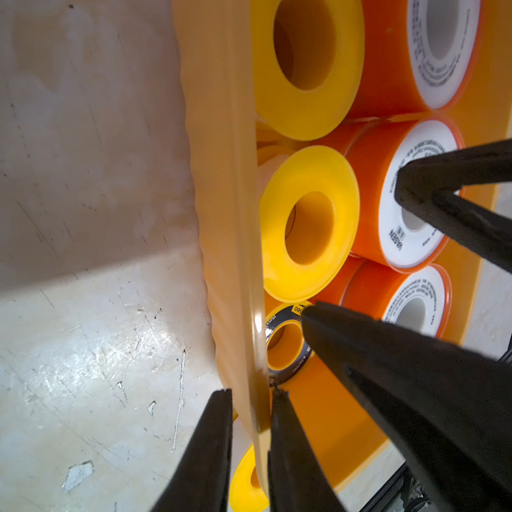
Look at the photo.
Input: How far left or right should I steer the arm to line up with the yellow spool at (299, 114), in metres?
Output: 0.018 to the right
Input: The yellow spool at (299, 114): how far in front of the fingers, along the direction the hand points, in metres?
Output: 0.041
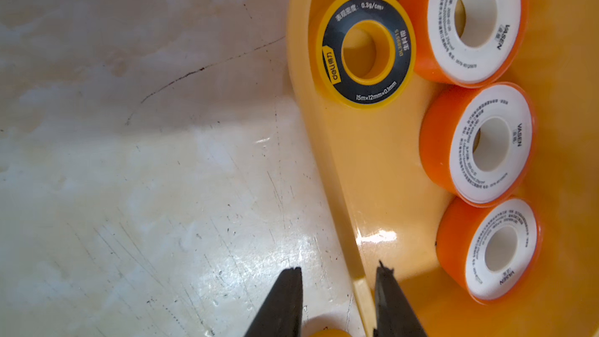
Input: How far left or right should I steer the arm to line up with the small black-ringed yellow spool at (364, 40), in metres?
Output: 0.017 to the right
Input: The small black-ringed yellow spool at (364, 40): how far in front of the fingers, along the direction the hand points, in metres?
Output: 0.092
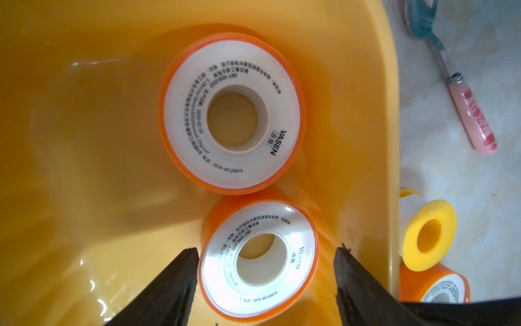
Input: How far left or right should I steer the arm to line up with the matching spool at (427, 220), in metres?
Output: 0.131 to the right
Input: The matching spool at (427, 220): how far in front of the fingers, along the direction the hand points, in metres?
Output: 0.045
